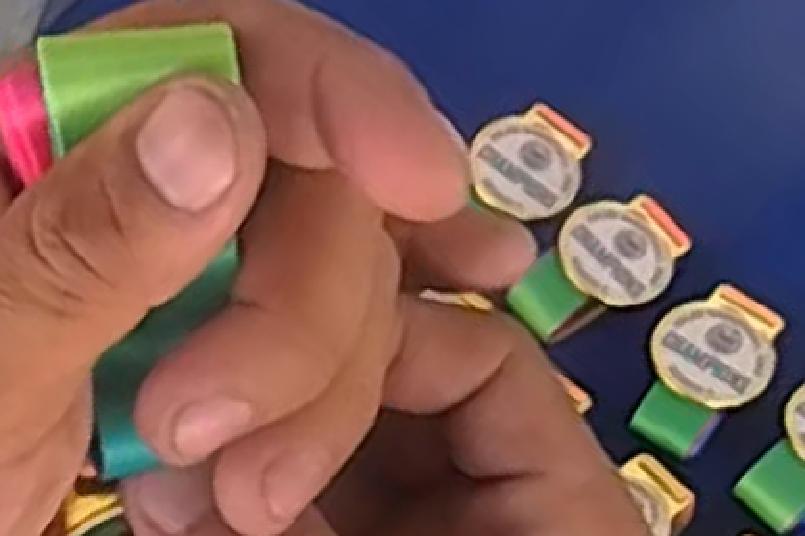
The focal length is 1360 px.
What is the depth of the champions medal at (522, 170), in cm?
59.5
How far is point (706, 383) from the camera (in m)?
0.554
